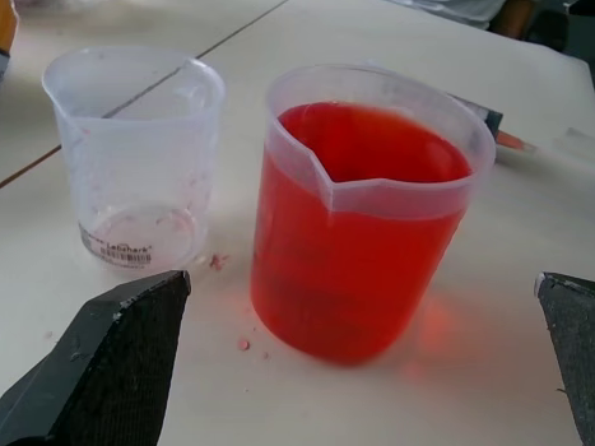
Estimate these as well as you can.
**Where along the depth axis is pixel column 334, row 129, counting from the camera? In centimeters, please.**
Approx. 22.9 centimeters

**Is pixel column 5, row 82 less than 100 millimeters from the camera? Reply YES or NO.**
NO

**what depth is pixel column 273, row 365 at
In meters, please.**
Approx. 0.214 meters

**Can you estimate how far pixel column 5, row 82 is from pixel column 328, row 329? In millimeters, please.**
Approx. 288 millimeters

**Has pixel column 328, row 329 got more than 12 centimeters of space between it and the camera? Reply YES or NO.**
YES

